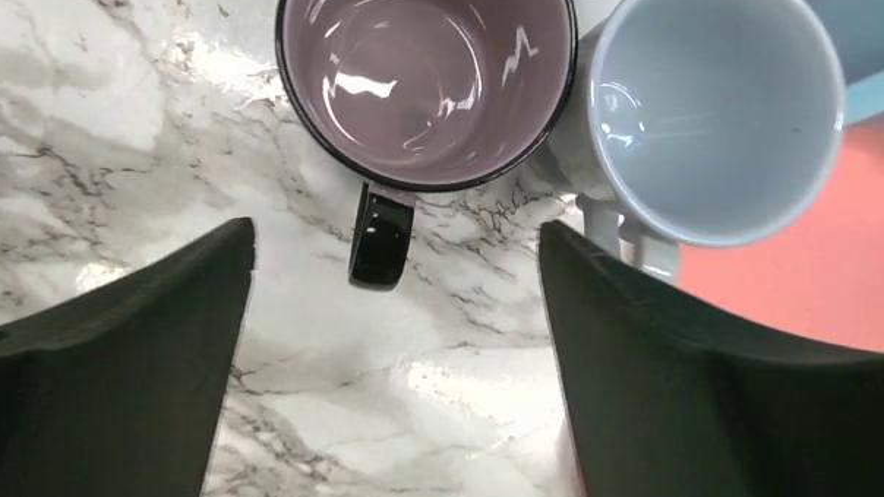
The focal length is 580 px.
Answer farther or closer: relative to the camera, which way must the pink plastic tray seen at column 811, row 281 move to reach the dark handle?
closer

Does going left move the gripper toward the pink plastic tray seen at column 811, row 281?
No

If the robot picked up the purple mug, which way would it have to carry it in the image to reach the dark handle, down or up?
down

